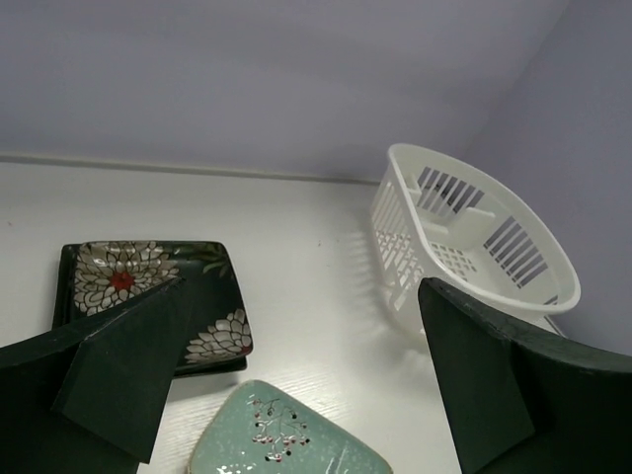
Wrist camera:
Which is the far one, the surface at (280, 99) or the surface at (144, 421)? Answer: The surface at (280, 99)
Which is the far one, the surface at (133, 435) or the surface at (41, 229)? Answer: The surface at (41, 229)
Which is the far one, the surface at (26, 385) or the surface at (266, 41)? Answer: The surface at (266, 41)
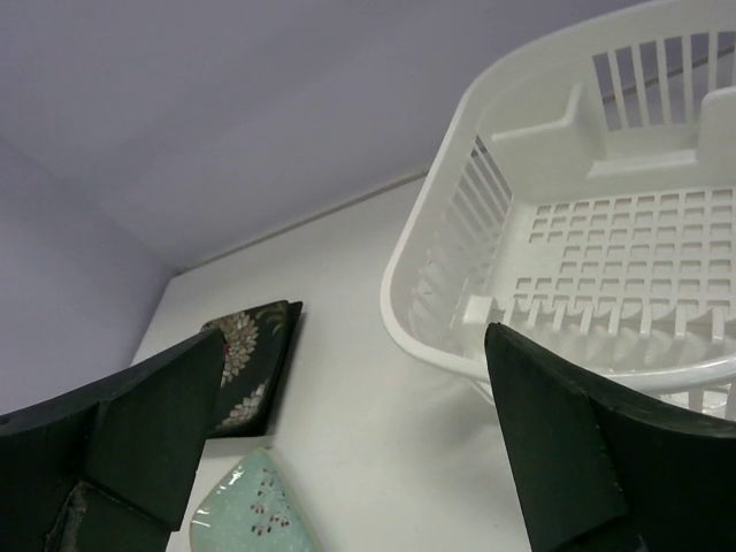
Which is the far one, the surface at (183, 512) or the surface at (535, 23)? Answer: The surface at (535, 23)
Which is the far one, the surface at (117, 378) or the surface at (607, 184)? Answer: The surface at (607, 184)
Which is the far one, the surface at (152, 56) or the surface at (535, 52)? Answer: The surface at (152, 56)
